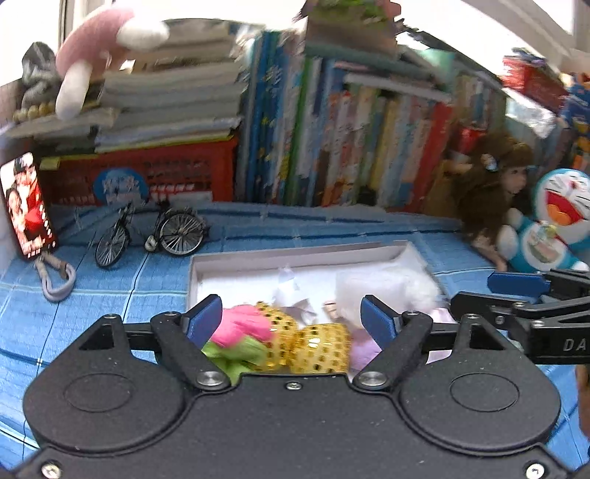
- Please report the distance between the lens and the pink-and-green knitted cloth toy near (240, 337).
- Roughly 8.0 inches from the viewpoint.
- Please report the distance between the lens and the spot at pixel (261, 79).
- Roughly 13.0 inches from the viewpoint.
- Please report the distance between the lens and the spot at pixel (219, 66).
- Roughly 11.4 inches from the viewpoint.
- Please report the distance between the lens and the spot at pixel (270, 238).
- Roughly 16.1 inches from the viewpoint.
- Please report the distance between the lens and the spot at pixel (294, 136).
- Roughly 16.2 inches from the viewpoint.
